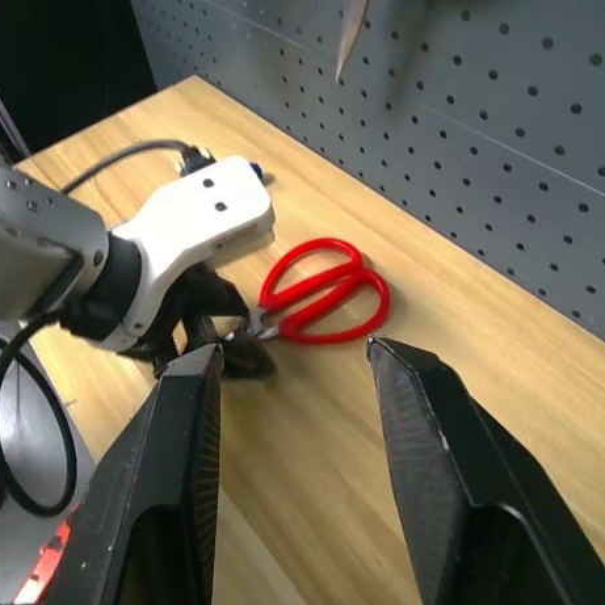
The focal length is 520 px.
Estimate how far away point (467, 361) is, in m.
0.341
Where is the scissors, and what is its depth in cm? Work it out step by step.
Position in the image: (349, 276)
Opposite edges: (263, 285), (390, 297)
Size in the image = sqrt((390 - 263)^2 + (297 - 285)^2) = 128 px
Physical size ≈ 9.3 cm
Distance = focal length * physical size / size in the image = 520 * 9.3 / 128 = 37.8 cm
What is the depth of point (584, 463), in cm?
29.2
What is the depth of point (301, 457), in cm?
32.5
